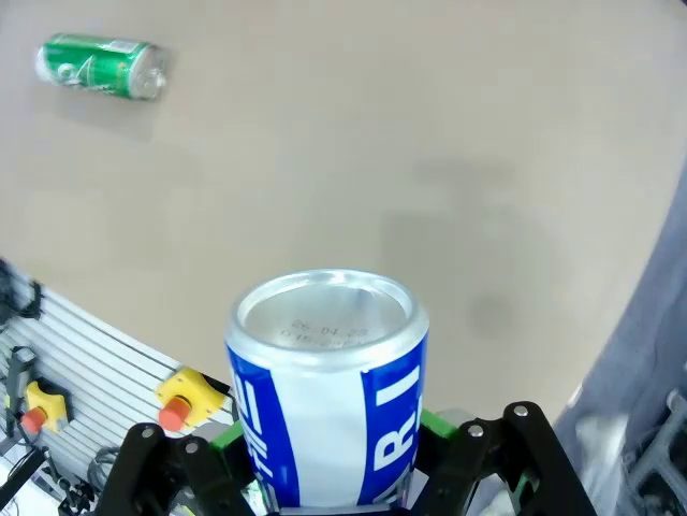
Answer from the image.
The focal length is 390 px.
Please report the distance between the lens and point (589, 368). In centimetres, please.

34.1cm

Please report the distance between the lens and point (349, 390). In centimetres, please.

7.4cm

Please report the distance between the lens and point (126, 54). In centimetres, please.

24.1cm

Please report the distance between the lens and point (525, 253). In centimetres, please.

31.5cm

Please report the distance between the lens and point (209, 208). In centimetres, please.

32.2cm

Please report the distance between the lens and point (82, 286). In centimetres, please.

35.2cm

